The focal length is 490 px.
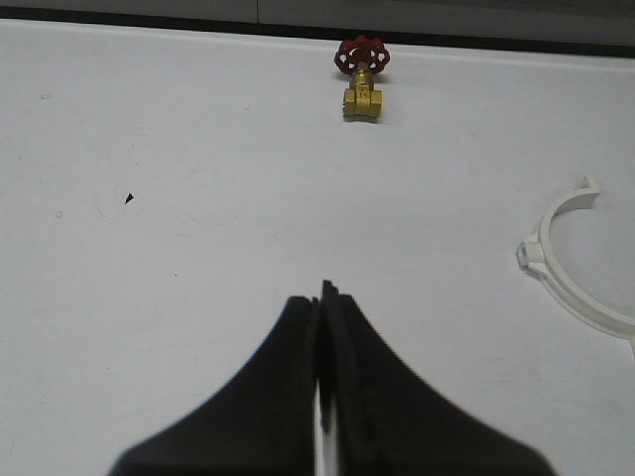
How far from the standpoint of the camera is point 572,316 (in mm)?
348

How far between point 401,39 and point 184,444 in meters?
0.55

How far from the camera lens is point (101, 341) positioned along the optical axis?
31.9cm

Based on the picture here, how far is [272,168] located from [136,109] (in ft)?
0.48

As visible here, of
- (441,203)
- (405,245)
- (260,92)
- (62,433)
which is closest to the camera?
(62,433)

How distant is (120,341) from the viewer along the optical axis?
1.050 ft

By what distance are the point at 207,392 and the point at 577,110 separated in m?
0.43

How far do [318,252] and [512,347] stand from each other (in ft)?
0.49

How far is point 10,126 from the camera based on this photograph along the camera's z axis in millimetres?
430

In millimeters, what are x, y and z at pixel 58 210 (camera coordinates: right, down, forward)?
(-201, -4, 379)

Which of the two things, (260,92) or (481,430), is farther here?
(260,92)

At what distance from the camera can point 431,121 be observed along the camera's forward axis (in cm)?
46.6

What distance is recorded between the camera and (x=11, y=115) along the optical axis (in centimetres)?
43.9

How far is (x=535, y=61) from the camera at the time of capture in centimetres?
52.9

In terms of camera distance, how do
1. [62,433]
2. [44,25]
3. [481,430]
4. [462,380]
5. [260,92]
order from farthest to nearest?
[44,25]
[260,92]
[462,380]
[62,433]
[481,430]

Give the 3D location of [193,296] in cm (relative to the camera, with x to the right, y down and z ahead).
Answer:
(-8.7, 5.6, 34.2)

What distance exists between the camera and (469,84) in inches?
19.82

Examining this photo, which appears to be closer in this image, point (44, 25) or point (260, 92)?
point (260, 92)

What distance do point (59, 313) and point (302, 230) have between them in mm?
178

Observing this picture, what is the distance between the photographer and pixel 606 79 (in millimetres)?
520

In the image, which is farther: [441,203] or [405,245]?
[441,203]

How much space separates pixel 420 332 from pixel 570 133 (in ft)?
0.87

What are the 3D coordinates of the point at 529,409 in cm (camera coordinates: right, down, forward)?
(13.2, 12.1, 30.7)
